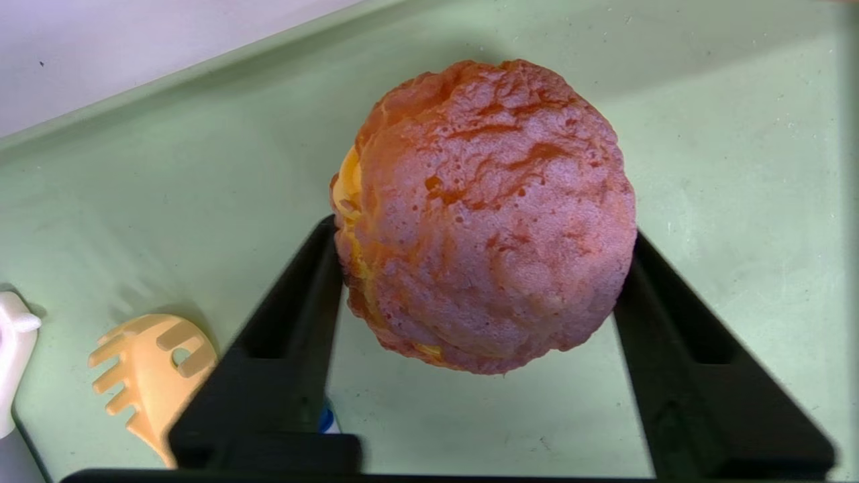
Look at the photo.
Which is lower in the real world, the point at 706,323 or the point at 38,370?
The point at 38,370
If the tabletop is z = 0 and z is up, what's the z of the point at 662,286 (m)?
0.04 meters
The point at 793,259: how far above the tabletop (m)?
0.00 meters
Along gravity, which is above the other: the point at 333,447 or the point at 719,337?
The point at 333,447
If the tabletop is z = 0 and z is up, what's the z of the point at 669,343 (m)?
0.06 meters
